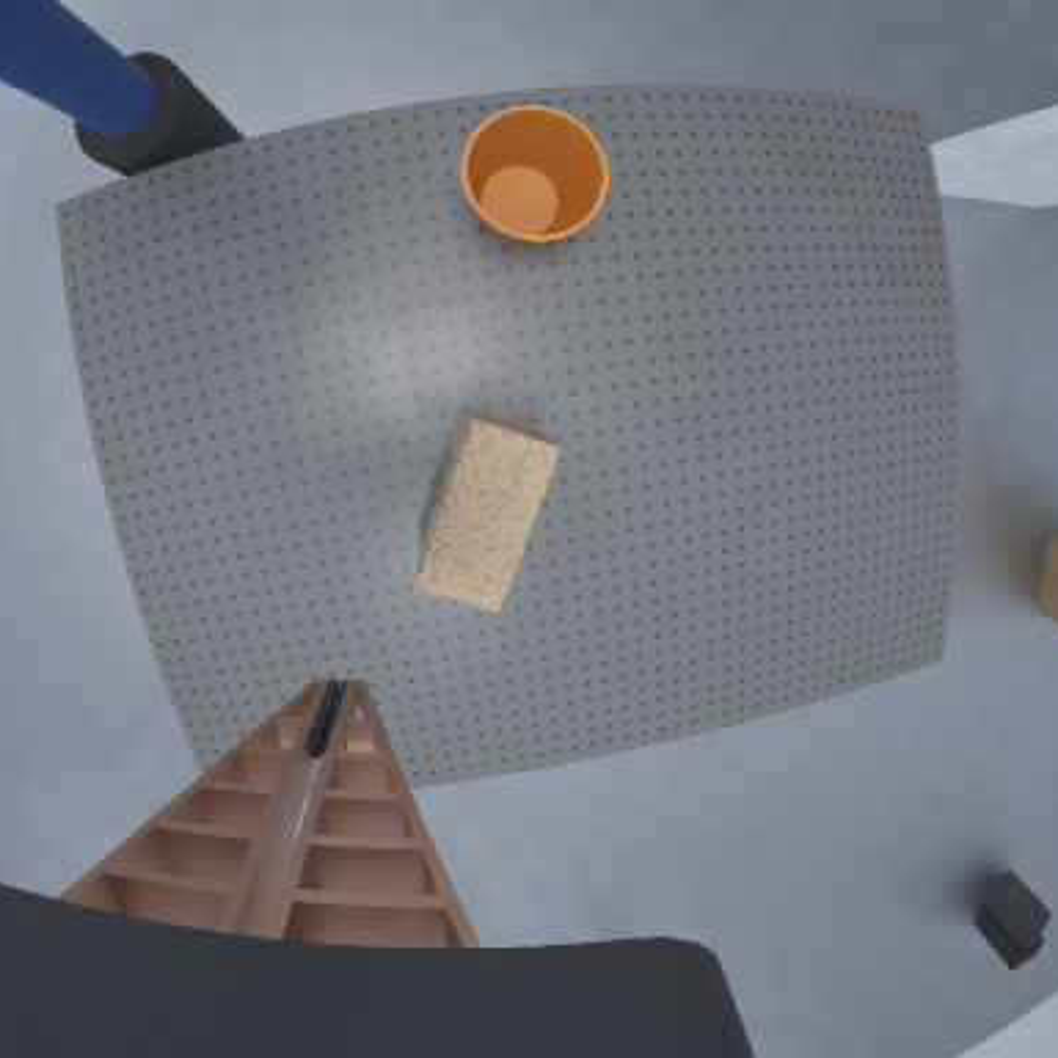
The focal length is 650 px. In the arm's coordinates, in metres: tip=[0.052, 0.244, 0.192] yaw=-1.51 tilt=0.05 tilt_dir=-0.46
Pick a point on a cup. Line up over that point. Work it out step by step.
Cup: at (533, 174)
Where the gripper would land: (400, 483)
Error right in the picture ≈ 0.086 m
Error up in the picture ≈ 0.214 m
Picture right, in the arm's axes = (cos(yaw), sin(yaw)) = (cos(-1.51), sin(-1.51)) = (0.061, -0.998)
Picture up, in the arm's axes = (-sin(yaw), cos(yaw)) = (0.998, 0.061)
Move = error right × picture right + error up × picture up = 0.086 × (0.061, -0.998) + 0.214 × (0.998, 0.061) = (0.219, -0.073) m
Goal = tip + move = (0.052, 0.244) + (0.219, -0.073) = (0.271, 0.171) m
Length of the move = √(0.219² + (-0.073)²) = 0.231 m
Lined up before moving (within 0.02 m)? 0.231 ≥ 0.02, so no
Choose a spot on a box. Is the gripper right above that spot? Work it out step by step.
Box: at (486, 511)
Where the gripper would land: (400, 483)
Error right in the picture ≈ 0.054 m
Error up in the picture ≈ -0.001 m
Picture right, in the arm's axes = (cos(yaw), sin(yaw)) = (cos(-1.51), sin(-1.51)) = (0.061, -0.998)
Picture up, in the arm's axes = (-sin(yaw), cos(yaw)) = (0.998, 0.061)
Move = error right × picture right + error up × picture up = 0.054 × (0.061, -0.998) + (-0.001) × (0.998, 0.061) = (0.002, -0.054) m
Goal = tip + move = (0.052, 0.244) + (0.002, -0.054) = (0.054, 0.190) m
Length of the move = √(0.002² + (-0.054)²) = 0.054 m
Lined up (within 0.02 m)? 0.054 ≥ 0.02, so no
